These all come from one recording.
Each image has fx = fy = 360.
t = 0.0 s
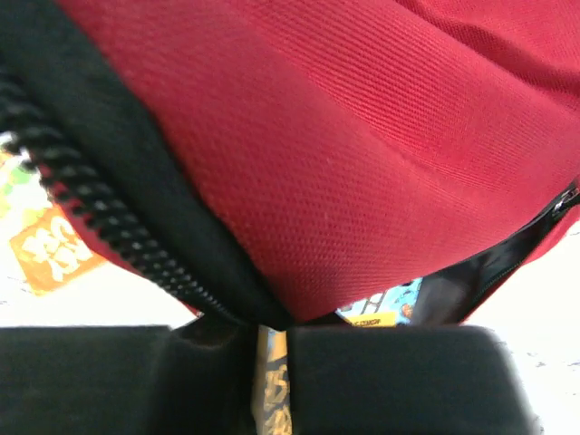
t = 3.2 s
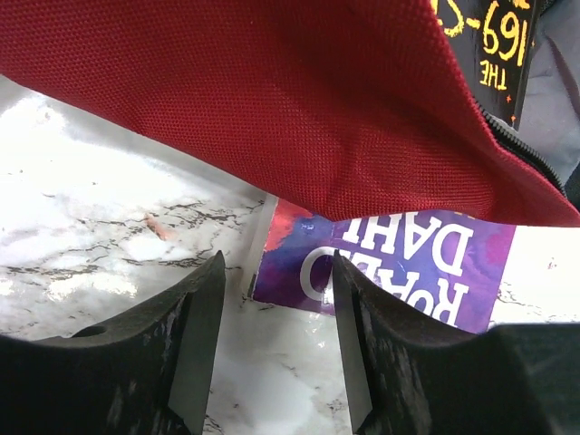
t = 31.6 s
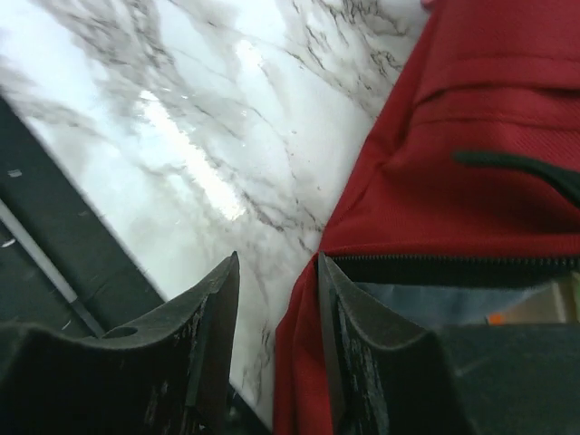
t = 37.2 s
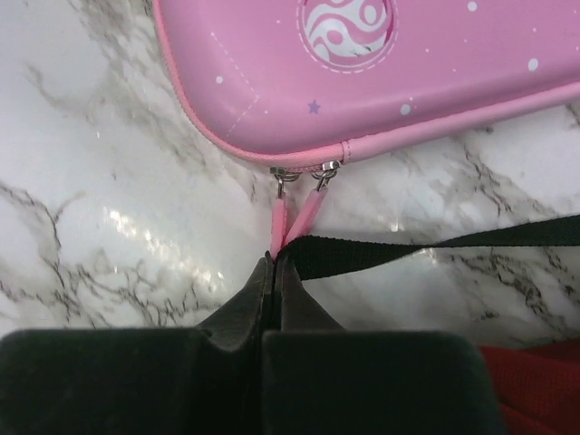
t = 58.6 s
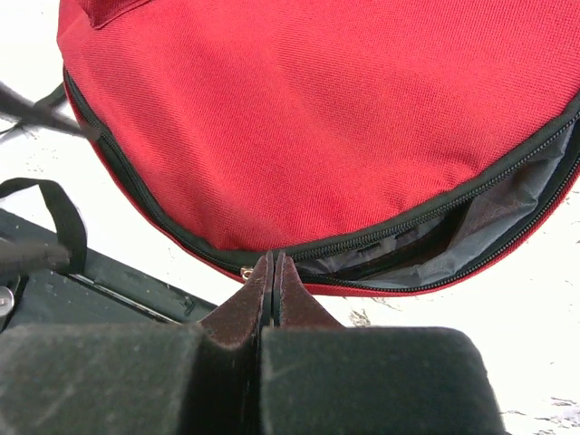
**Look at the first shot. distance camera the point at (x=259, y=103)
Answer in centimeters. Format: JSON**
{"value_cm": 6.9}

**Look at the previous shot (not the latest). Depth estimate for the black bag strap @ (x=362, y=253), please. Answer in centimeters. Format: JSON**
{"value_cm": 15.1}

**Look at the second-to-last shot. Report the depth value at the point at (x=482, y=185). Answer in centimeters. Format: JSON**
{"value_cm": 15.1}

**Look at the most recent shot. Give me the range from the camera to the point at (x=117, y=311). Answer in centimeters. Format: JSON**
{"value_cm": 33.4}

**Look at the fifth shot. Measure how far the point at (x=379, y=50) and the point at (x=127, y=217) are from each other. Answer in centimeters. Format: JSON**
{"value_cm": 26.9}

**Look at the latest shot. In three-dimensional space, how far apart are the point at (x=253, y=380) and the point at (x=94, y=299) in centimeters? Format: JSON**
{"value_cm": 34.4}

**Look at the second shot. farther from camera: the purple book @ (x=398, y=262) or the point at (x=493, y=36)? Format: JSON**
{"value": "purple book @ (x=398, y=262)"}

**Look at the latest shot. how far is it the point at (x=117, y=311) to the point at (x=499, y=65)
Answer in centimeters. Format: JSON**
{"value_cm": 35.2}

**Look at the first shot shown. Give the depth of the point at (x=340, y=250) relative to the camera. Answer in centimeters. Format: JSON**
{"value_cm": 8.3}

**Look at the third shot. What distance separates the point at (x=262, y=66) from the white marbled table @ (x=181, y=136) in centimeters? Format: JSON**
{"value_cm": 6.6}

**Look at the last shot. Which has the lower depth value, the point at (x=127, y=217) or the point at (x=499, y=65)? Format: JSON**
{"value": "point at (x=499, y=65)"}

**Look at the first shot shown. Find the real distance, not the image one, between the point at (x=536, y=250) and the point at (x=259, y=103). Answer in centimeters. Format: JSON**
{"value_cm": 22.1}

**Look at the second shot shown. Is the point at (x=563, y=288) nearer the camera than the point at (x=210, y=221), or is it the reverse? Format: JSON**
{"value": "point at (x=210, y=221)"}

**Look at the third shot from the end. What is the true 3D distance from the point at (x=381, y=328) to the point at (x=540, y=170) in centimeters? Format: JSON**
{"value_cm": 9.0}

